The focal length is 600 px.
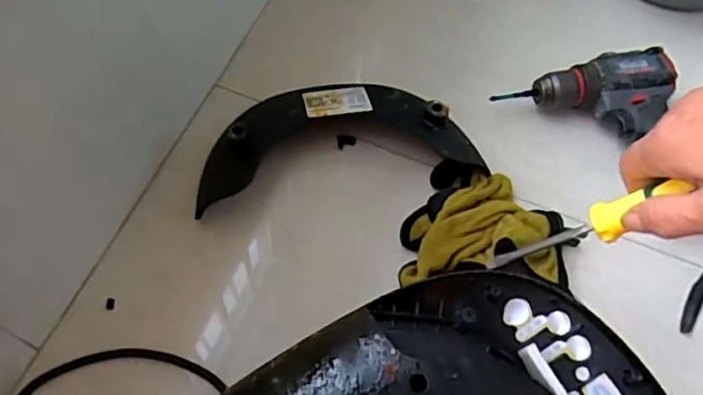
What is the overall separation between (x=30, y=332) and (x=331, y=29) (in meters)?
0.468

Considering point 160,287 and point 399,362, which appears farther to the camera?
point 160,287

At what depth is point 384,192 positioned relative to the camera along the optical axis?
627mm

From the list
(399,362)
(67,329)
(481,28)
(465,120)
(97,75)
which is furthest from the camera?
(97,75)

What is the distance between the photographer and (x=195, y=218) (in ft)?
1.846

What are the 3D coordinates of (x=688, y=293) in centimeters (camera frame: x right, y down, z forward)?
(32.0, 9.1, 57.2)

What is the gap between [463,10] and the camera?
73.3 cm

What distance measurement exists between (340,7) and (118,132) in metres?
0.375

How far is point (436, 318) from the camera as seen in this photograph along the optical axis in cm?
45.8

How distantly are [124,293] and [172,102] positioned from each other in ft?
1.507

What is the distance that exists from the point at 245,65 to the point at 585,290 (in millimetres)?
421

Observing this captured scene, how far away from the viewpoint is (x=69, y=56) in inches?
31.93

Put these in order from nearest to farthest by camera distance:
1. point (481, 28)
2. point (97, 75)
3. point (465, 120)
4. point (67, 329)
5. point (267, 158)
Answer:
point (67, 329) < point (267, 158) < point (465, 120) < point (481, 28) < point (97, 75)

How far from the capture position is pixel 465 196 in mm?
567

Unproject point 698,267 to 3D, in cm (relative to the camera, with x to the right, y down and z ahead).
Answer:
(33.8, 6.8, 58.7)

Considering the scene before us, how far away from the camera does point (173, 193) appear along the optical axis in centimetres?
56.5

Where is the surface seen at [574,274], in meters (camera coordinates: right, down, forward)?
(0.216, 0.075, 0.583)

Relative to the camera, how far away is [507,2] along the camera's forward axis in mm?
740

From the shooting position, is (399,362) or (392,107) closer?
(399,362)

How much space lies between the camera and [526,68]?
0.722m

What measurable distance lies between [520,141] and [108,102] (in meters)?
0.572

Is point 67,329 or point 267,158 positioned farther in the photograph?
point 267,158

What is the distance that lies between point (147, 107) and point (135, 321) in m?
0.456
